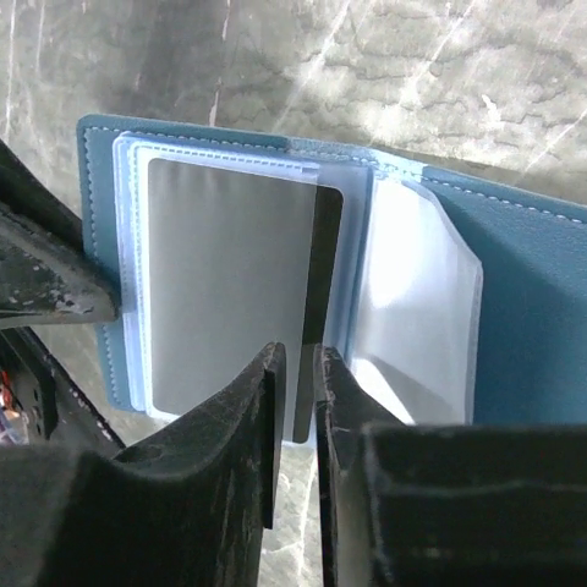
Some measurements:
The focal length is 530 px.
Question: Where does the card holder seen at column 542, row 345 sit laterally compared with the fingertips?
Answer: 5.5 cm right

